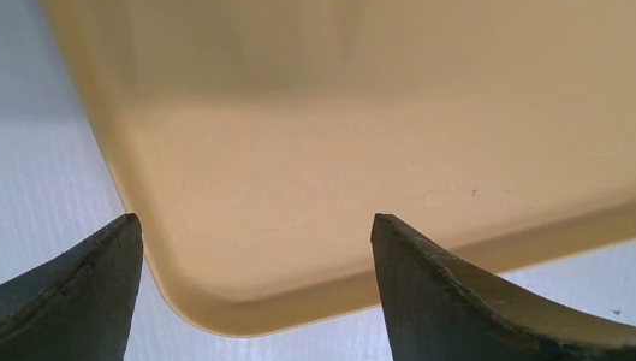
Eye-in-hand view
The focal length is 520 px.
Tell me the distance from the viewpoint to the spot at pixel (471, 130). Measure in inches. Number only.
7.8
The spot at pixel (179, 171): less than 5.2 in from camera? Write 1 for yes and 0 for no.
0
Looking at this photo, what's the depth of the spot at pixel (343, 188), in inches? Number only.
7.8
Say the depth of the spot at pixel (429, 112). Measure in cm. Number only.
19.1
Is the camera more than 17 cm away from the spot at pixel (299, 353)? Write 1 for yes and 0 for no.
1
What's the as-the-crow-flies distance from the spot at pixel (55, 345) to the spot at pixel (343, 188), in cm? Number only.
13.0
